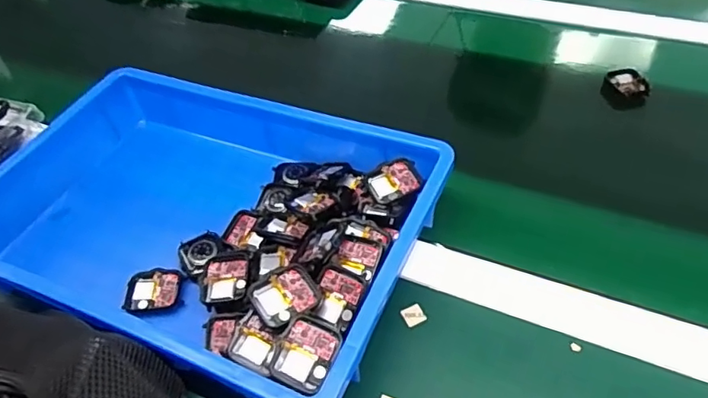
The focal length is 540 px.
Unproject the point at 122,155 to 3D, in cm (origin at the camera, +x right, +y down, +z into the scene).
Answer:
(-25.3, -4.7, 59.1)

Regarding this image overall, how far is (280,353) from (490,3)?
58.7 centimetres

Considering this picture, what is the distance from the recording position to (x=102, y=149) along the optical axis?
570 millimetres

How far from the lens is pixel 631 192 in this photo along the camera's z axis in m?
0.704

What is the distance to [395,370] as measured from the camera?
387 millimetres

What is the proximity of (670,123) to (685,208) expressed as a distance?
106 mm

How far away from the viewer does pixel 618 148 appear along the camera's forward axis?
712 millimetres

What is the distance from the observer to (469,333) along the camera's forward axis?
411 mm

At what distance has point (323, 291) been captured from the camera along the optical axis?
37.1 centimetres

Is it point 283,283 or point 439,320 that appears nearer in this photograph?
point 283,283

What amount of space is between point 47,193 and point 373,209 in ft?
1.069

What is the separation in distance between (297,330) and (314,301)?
0.084ft

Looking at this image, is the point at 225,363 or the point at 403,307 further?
the point at 403,307

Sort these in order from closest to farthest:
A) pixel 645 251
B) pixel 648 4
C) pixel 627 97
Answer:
1. pixel 645 251
2. pixel 627 97
3. pixel 648 4

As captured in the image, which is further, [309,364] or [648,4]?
[648,4]

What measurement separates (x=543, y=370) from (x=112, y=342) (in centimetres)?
30.2

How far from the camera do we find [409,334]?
1.339 ft

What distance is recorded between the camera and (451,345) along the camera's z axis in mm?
405

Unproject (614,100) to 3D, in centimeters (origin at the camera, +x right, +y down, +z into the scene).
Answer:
(28.9, -10.9, 59.3)

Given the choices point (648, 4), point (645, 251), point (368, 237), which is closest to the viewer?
point (368, 237)

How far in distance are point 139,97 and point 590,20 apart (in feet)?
1.825

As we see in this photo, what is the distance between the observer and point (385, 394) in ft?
1.231

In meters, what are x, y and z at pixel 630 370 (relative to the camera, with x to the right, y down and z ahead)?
(0.202, 0.125, 0.388)
